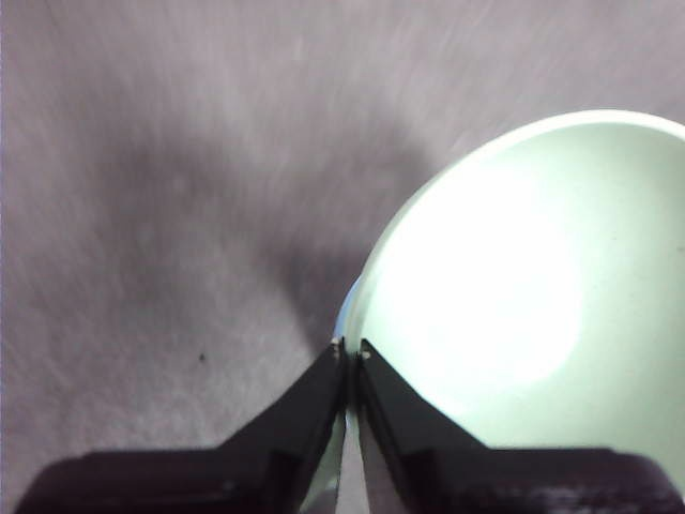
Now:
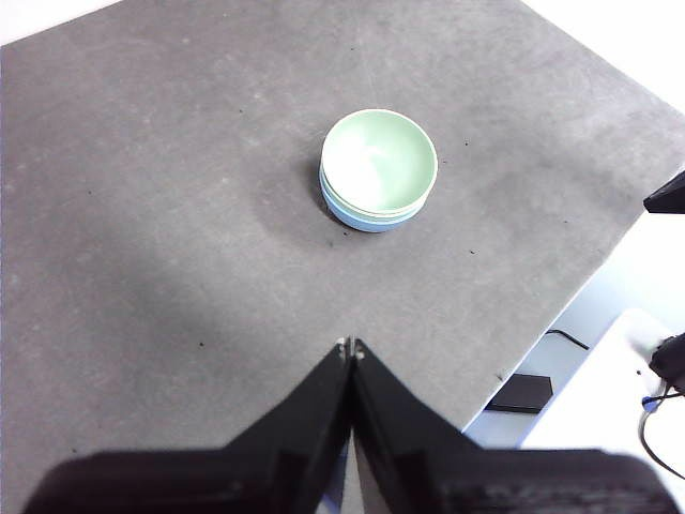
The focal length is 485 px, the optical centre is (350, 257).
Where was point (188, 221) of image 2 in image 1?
[231, 112]
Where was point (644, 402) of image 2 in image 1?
out of view
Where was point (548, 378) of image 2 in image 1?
hidden
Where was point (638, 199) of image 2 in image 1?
out of view
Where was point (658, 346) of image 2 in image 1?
out of view
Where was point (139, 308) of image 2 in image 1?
[113, 257]
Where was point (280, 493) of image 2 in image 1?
on the gripper
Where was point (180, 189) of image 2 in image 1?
[228, 48]
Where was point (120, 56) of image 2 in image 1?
out of view
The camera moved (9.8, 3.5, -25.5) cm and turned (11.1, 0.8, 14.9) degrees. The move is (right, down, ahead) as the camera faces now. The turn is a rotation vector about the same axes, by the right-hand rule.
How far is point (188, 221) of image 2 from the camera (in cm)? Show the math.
Same point in image 1: (231, 112)
Lens distortion: small
With the camera's turn undone = (231, 112) rotated by (-11.1, -0.8, -14.9) degrees = (207, 243)
Disparity in y = 243 − 221 = 22 px
Pixels from centre = 243 − 257 = -14 px
Depth = (focal length × move down − pixels from centre × move ahead) ÷ disparity = (485 × 3.5 − (-14) × (-25.5)) ÷ 22 = (1697.5 − 357) ÷ 22 = 1340.5 ÷ 22 = 60.9 cm
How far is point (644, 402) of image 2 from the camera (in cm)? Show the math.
Same point in image 1: out of view, so can't triangulate
Depth ≈ 56.2 cm
